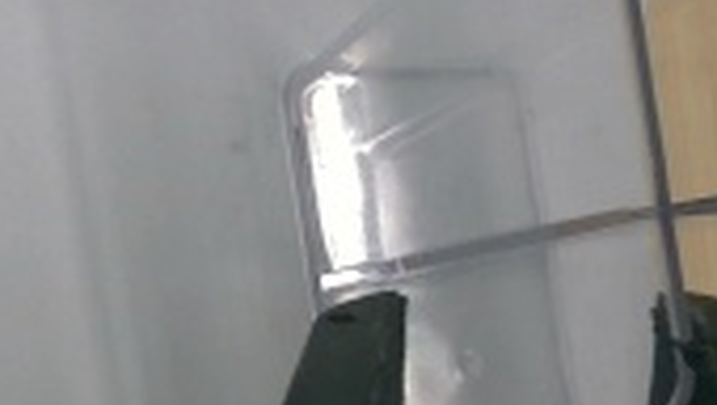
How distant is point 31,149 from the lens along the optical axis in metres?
0.163

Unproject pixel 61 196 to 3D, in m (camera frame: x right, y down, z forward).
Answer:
(-0.050, -0.001, 0.164)

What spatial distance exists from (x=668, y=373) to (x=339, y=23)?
120 mm

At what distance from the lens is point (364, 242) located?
180 millimetres

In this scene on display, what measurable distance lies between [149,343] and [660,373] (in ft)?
0.330

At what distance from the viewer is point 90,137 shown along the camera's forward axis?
167 millimetres

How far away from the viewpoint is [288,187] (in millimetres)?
181

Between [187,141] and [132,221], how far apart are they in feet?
0.060

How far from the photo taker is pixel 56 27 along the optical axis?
0.169 m

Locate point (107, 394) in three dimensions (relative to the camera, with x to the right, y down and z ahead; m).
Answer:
(-0.043, 0.034, 0.161)

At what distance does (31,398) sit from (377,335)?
0.278 feet

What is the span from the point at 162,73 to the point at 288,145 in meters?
0.026

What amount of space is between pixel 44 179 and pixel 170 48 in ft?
0.110

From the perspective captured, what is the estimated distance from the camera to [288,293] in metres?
0.178

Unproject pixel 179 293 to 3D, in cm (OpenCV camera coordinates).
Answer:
(-3.2, 1.7, 16.9)

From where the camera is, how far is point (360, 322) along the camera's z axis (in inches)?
3.99

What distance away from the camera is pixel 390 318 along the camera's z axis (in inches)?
4.11

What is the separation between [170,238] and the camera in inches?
6.71
